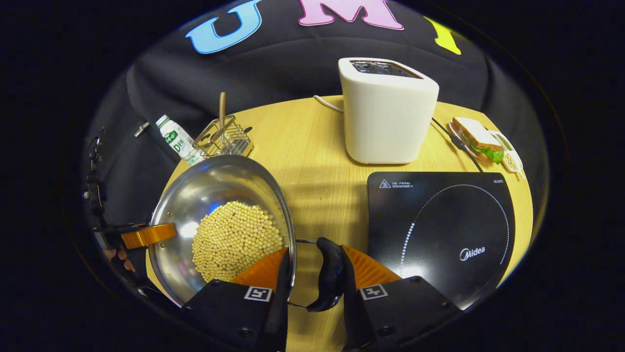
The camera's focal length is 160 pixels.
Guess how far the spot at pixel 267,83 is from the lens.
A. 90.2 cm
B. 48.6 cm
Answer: B. 48.6 cm
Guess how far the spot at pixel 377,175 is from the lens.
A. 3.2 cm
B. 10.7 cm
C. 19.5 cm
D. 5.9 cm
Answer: C. 19.5 cm
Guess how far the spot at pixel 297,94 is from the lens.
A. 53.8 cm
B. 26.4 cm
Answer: A. 53.8 cm
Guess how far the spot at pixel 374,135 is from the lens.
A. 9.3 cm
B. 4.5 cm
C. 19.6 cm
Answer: C. 19.6 cm
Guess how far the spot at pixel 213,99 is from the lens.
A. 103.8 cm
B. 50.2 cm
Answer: B. 50.2 cm
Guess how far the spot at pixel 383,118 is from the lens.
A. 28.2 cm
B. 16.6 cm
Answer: B. 16.6 cm
